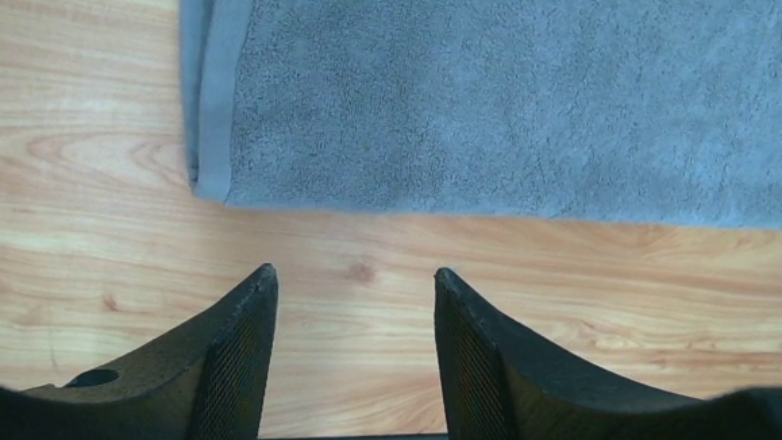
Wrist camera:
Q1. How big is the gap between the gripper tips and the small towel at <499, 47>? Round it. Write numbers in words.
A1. Eighteen centimetres.

